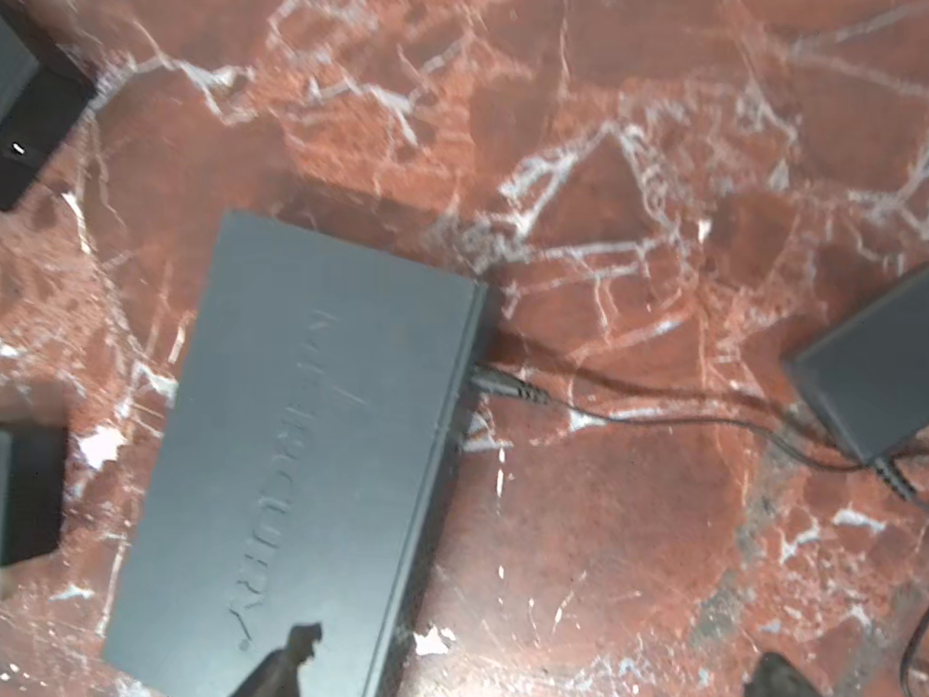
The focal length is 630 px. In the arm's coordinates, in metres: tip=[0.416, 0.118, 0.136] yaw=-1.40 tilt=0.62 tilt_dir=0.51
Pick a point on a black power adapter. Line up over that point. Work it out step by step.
Black power adapter: at (883, 376)
Spot straight below the gripper: (597, 522)
Error right in the picture ≈ 0.084 m
Error up in the picture ≈ 0.044 m
Picture right, in the arm's axes = (cos(yaw), sin(yaw)) = (cos(-1.40), sin(-1.40)) = (0.170, -0.985)
Picture up, in the arm's axes = (-sin(yaw), cos(yaw)) = (0.985, 0.170)
Move = error right × picture right + error up × picture up = 0.084 × (0.170, -0.985) + 0.044 × (0.985, 0.170) = (0.058, -0.075) m
Goal = tip + move = (0.416, 0.118) + (0.058, -0.075) = (0.474, 0.043) m
Length of the move = √(0.058² + (-0.075)²) = 0.095 m
Lined up to begin with (within 0.02 m)? 0.095 ≥ 0.02, so no
